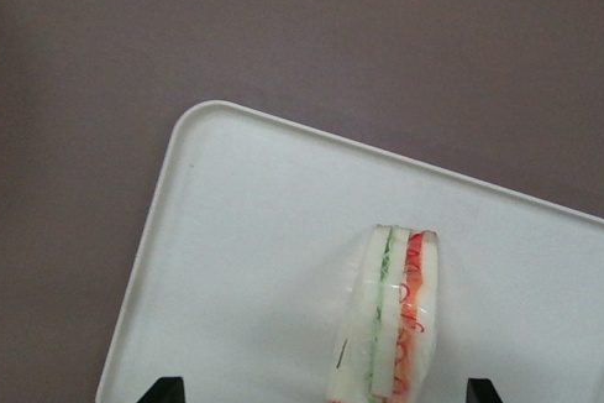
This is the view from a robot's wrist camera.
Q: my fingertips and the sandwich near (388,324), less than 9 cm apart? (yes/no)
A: no
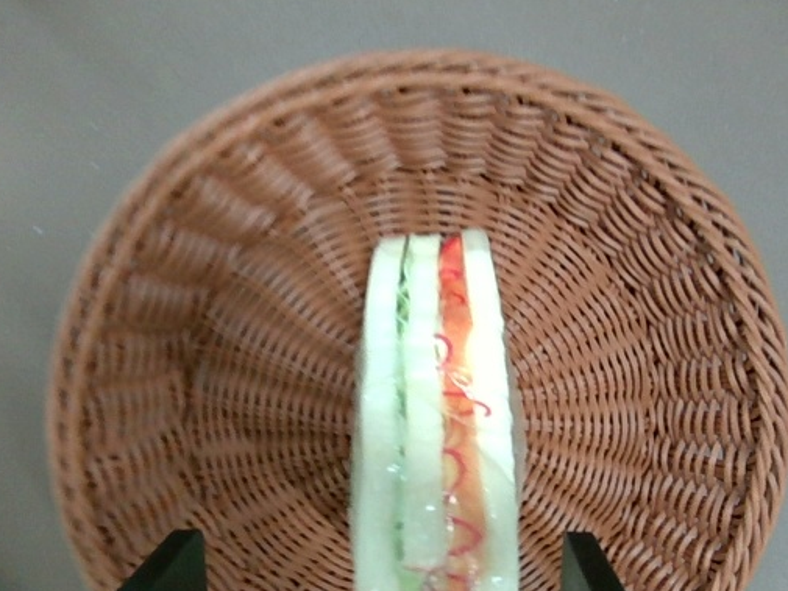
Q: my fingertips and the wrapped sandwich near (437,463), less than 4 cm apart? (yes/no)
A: yes
